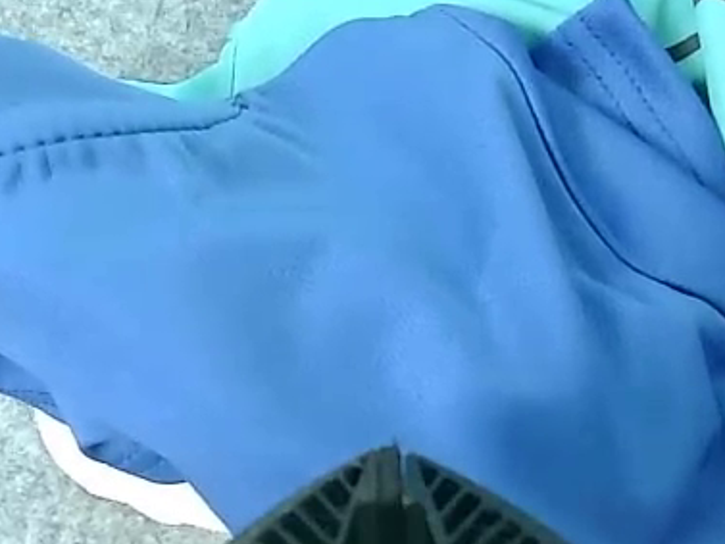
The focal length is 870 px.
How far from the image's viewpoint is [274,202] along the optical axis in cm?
18.0

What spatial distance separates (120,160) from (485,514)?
9.5 centimetres

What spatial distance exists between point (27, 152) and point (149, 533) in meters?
0.157

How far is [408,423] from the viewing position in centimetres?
16.1

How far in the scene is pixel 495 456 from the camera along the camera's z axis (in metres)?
0.155

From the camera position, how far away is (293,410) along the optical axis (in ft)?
0.522

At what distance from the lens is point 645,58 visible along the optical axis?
203mm

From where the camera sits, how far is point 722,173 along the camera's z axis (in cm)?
20.2

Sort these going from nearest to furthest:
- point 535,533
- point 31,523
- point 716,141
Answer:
point 535,533
point 716,141
point 31,523

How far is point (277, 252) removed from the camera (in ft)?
0.565

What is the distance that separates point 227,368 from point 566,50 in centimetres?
11.3

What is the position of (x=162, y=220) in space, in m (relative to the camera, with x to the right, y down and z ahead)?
(-0.036, -0.009, 0.165)

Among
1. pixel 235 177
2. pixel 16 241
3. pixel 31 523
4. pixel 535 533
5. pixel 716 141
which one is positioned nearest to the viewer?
pixel 535 533

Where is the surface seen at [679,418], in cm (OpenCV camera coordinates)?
(6.0, 2.8, 15.8)

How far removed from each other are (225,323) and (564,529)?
0.072 meters

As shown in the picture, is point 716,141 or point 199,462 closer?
point 199,462

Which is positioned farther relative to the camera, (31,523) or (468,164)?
(31,523)

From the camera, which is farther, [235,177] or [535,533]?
[235,177]

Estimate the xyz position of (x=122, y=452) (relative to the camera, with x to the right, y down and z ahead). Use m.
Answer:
(-0.055, 0.042, 0.206)

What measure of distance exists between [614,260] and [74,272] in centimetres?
10.5

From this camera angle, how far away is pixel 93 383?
15.8cm

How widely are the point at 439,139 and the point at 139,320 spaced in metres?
0.075

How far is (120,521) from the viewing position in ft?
0.912
